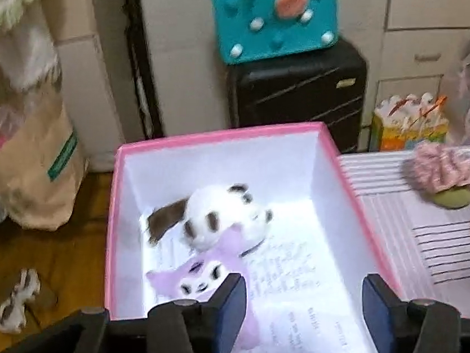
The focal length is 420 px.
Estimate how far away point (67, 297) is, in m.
1.097
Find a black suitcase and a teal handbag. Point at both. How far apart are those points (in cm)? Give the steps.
Black suitcase: at (297, 93), depth ≈ 103.4 cm
Teal handbag: at (274, 6), depth ≈ 91.2 cm
Gap in the image plane ≈ 19.1 cm
Depth gap = 103.4 - 91.2 = 12.2 cm
Straight-line distance = sqrt(gap in the image plane^2 + depth gap^2) = sqrt(19.1^2 + 12.2^2) = 22.7 cm
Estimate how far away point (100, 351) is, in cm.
7.7
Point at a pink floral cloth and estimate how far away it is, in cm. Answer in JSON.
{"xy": [443, 169], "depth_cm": 45.5}
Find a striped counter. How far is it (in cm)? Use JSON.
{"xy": [463, 243], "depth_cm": 46.0}
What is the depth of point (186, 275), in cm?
36.5
